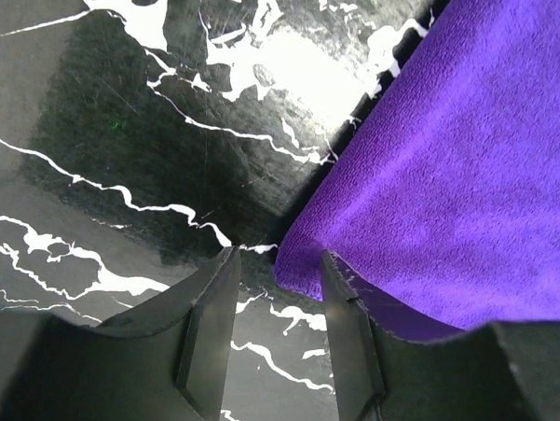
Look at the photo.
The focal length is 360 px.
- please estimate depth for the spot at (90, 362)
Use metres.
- 0.042 metres.
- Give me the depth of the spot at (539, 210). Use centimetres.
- 16.5 centimetres.
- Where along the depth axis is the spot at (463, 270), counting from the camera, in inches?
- 6.6 inches.
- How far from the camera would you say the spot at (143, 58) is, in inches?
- 4.6 inches.
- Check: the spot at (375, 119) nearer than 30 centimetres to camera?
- Yes.
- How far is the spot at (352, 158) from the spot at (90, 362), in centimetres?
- 11.6 centimetres.
